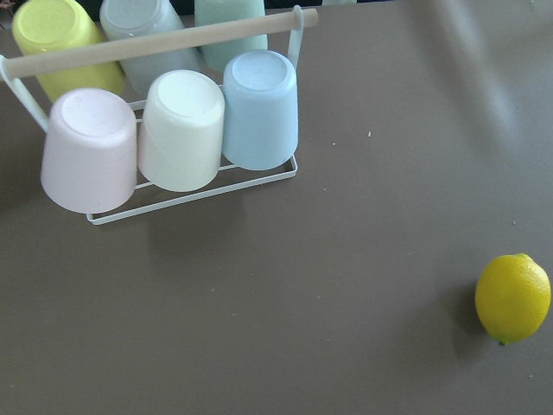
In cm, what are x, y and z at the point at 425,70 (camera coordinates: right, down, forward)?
(19.6, -18.4, 52.9)

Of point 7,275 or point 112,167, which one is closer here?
point 112,167

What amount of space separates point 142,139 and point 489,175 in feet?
1.32

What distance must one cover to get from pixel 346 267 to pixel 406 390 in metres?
0.13

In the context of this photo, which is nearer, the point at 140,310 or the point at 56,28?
the point at 56,28

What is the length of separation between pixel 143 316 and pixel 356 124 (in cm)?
32.4

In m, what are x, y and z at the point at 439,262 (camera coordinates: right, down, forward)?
(0.180, 0.058, 0.445)

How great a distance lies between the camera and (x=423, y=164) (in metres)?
0.48

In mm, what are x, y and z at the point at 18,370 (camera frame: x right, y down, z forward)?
(-238, 148, 368)

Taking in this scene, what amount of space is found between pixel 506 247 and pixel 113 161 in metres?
0.42

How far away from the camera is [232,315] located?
0.40m

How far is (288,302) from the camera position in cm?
41.3

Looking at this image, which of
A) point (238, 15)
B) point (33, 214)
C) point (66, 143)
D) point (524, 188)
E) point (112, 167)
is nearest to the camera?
point (66, 143)

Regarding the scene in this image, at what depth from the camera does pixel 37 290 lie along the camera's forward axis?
39.2 cm

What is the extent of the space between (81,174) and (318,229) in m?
0.24

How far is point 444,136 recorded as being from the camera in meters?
0.50

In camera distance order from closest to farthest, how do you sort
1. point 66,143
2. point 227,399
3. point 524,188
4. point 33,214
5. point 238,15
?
point 66,143 → point 238,15 → point 227,399 → point 33,214 → point 524,188

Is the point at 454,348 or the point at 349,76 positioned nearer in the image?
the point at 454,348

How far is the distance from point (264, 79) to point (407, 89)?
279mm

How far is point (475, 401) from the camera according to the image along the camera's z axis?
0.40m

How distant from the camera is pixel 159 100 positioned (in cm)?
29.6

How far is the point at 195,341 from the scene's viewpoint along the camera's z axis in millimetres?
392

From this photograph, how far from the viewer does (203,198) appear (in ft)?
1.45
